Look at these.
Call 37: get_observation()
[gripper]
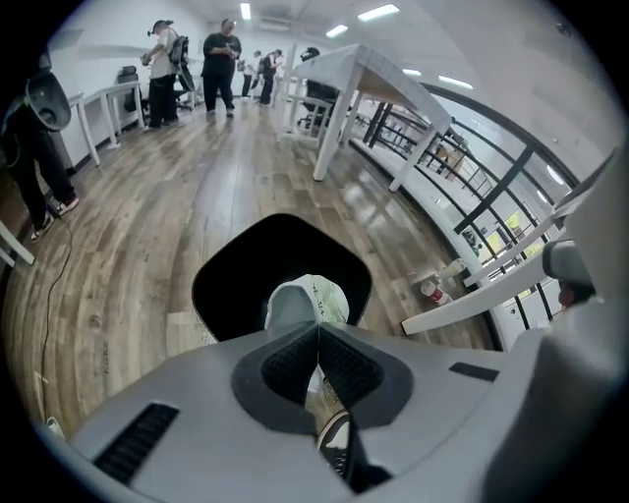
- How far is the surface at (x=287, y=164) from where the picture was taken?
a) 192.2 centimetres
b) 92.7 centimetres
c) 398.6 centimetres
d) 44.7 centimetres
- b
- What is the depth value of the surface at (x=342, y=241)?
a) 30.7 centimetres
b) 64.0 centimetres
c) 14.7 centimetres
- b
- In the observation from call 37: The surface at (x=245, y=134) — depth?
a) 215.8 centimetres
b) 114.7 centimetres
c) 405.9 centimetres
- b
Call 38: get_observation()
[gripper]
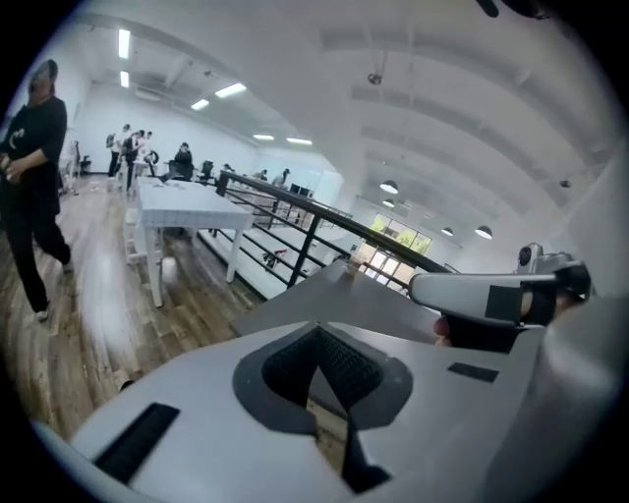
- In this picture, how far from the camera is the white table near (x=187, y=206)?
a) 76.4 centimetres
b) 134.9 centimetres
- a
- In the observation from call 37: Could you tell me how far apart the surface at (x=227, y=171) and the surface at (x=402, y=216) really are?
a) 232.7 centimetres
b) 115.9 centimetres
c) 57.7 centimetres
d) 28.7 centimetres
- b
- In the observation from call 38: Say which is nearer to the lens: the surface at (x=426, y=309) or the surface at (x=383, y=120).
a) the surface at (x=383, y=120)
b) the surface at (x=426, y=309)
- b
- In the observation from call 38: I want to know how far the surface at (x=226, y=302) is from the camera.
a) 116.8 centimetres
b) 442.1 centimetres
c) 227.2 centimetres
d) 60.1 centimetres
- a
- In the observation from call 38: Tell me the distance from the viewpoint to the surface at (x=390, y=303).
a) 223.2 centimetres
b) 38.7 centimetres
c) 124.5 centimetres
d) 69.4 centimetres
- d
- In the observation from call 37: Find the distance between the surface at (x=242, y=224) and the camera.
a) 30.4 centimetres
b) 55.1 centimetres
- b
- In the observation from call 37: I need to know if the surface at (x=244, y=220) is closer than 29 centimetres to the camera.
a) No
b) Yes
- a
